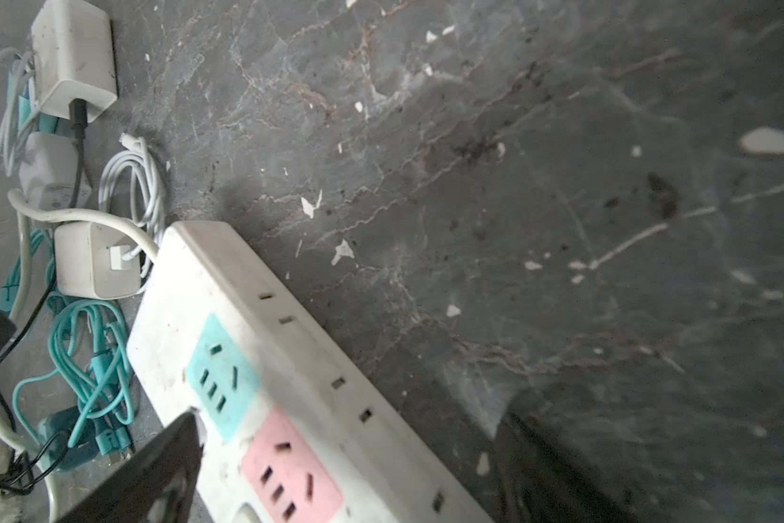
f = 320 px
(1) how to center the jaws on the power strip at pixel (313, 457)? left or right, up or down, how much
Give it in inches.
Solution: Left: 0.5 inches; down: 0.4 inches.
